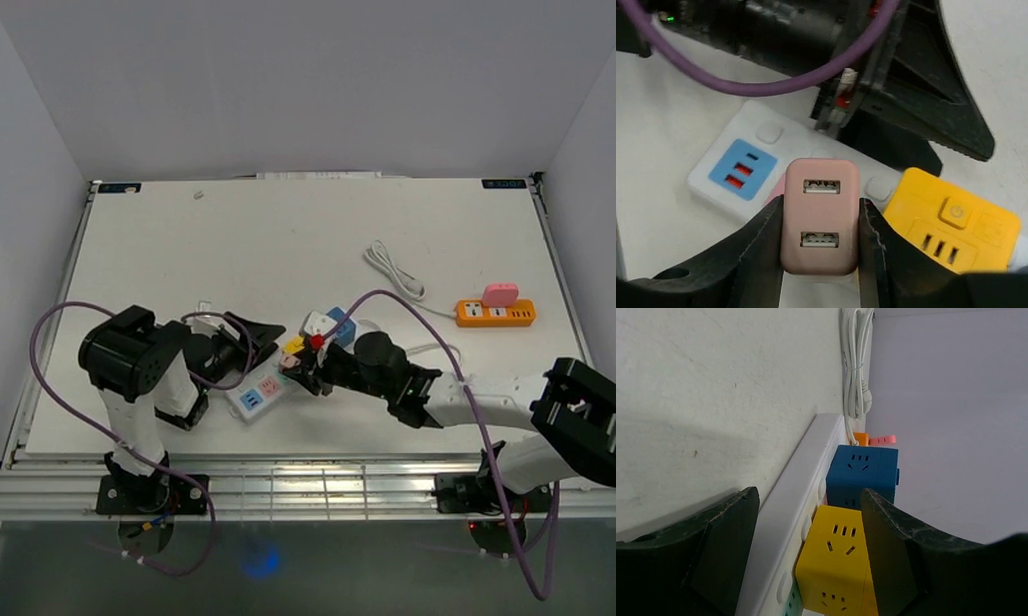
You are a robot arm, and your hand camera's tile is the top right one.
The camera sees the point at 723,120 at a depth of 30.1 centimeters.
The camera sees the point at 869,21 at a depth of 19.0 centimeters.
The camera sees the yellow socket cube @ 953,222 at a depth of 19.3 centimeters.
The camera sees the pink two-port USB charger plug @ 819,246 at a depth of 12.3 centimeters.
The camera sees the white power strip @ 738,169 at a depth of 25.8 centimeters.
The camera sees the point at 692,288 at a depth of 6.1 centimeters.
